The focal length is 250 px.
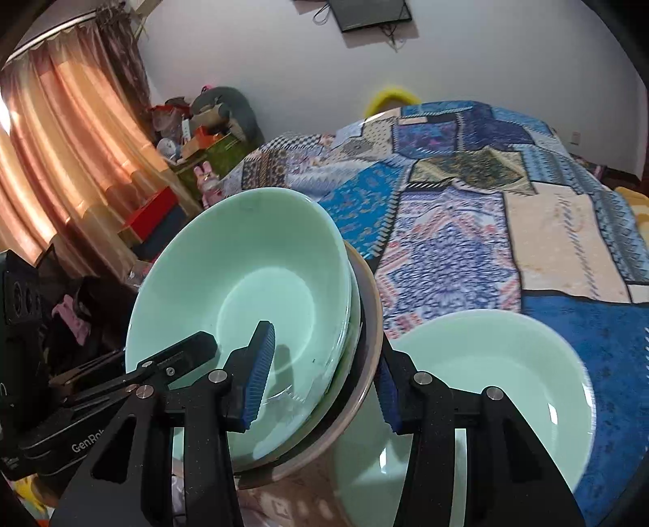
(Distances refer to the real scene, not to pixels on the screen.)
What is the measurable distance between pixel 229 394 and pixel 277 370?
54 millimetres

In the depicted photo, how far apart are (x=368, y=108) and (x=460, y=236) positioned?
4.398ft

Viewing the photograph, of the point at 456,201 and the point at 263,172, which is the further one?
the point at 263,172

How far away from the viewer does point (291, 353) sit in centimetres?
13.0

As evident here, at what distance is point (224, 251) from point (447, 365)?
17.3 centimetres

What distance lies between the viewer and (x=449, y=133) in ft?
1.60

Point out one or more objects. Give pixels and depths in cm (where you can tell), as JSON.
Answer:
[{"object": "brown bowl", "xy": [371, 307], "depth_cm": 10.3}, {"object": "orange curtain", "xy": [61, 161]}, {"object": "light green bowl", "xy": [243, 276], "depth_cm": 16.6}]

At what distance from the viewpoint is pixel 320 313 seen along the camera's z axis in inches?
5.10

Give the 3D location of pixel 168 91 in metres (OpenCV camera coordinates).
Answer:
(-1.202, -1.435, 1.369)

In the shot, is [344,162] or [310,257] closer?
[310,257]

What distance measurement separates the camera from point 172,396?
0.07m

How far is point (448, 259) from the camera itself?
0.24 m

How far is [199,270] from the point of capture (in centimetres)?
16.1

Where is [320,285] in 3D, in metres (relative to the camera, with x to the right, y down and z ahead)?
(0.002, 0.008, 0.132)

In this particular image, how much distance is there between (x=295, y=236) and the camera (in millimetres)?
138

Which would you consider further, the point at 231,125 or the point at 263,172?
the point at 231,125

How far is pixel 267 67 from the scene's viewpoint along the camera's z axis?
3.812 feet

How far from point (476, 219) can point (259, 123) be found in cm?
167.1
